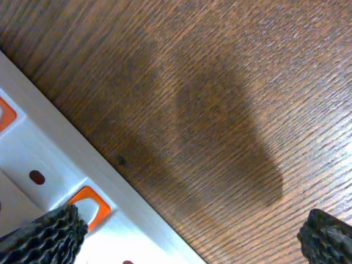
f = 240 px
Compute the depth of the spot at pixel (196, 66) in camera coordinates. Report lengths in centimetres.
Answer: Roughly 10.2 cm
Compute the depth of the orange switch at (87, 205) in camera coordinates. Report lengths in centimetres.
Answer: Roughly 10.8 cm
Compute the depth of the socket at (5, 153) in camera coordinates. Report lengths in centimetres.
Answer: Roughly 10.5 cm
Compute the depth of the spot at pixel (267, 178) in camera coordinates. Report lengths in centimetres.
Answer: Roughly 11.0 cm
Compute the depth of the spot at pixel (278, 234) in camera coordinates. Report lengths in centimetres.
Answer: Roughly 11.7 cm
